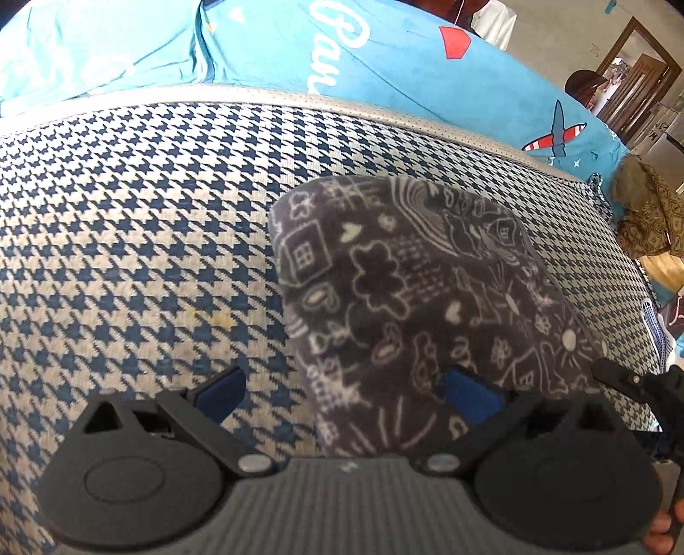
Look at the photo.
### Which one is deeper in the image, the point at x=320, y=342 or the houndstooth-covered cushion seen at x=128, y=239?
The houndstooth-covered cushion seen at x=128, y=239 is further away.

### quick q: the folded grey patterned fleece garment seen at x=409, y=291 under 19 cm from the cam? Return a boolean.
True

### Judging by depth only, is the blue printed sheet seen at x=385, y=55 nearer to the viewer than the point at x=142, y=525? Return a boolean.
False

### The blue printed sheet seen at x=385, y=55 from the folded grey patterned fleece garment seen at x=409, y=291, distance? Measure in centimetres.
About 35.9 cm.

